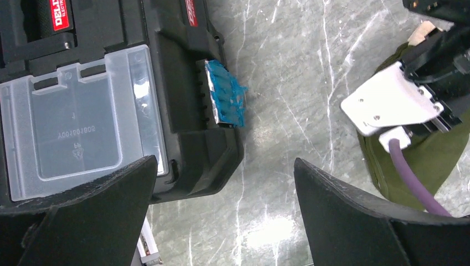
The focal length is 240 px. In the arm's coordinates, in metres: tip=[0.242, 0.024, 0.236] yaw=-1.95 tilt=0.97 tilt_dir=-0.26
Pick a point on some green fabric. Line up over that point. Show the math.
Green fabric: pixel (433, 153)
Spot straight below the gripper: (255, 156)
Offset right in the picture ≈ 0.244 m
Offset up in the picture ≈ 0.009 m
Picture right, in the arm's axes = (cos(yaw), sin(yaw)) = (cos(-1.95), sin(-1.95)) = (-0.370, -0.929)
Picture up, in the arm's axes = (-sin(yaw), cos(yaw)) = (0.929, -0.370)
Move = offset right × picture right + offset up × picture up = 0.244 × (-0.370, -0.929) + 0.009 × (0.929, -0.370) = (-0.082, -0.230) m
Goal = tip + move = (0.242, 0.024) + (-0.082, -0.230) = (0.160, -0.206) m
Length of the move = √((-0.082)² + (-0.230)²) = 0.244 m
Lined up before moving (within 0.02 m)? 0.244 ≥ 0.02, so no
